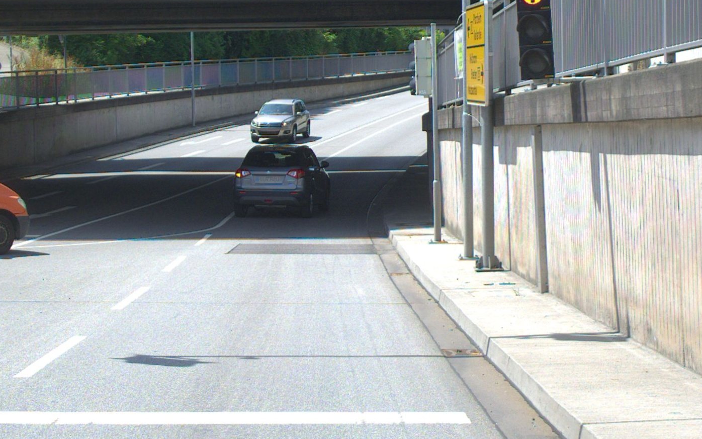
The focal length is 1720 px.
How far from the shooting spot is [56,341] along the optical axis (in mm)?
14813

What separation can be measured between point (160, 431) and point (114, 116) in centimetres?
5855

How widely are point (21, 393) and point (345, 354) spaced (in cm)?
328

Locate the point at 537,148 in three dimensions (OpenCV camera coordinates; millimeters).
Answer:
(2192, -827, 20276)

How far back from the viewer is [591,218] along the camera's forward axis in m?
16.0

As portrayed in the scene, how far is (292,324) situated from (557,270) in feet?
10.6

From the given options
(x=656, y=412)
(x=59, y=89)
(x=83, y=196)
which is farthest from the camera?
(x=59, y=89)

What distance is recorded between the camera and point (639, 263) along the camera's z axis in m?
13.6

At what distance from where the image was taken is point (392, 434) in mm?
9941

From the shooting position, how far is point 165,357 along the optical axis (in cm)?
1379

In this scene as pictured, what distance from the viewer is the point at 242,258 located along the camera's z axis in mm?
26075

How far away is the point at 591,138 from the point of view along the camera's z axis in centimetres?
1573

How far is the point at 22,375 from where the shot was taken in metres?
12.5

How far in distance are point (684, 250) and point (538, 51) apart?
843 cm

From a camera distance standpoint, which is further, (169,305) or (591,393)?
(169,305)

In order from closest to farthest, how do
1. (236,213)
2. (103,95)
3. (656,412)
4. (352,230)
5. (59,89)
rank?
(656,412) < (352,230) < (236,213) < (59,89) < (103,95)

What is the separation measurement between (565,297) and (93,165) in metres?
42.4

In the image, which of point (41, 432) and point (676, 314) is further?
point (676, 314)

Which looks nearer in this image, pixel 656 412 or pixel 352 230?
pixel 656 412

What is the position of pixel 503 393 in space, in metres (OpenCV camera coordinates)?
(1.02, 1.17, 11.61)

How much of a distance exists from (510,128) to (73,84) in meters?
42.0

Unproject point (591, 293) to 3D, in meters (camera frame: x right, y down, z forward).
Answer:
(2.29, 0.70, 16.45)

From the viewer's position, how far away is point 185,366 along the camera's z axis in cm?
1306
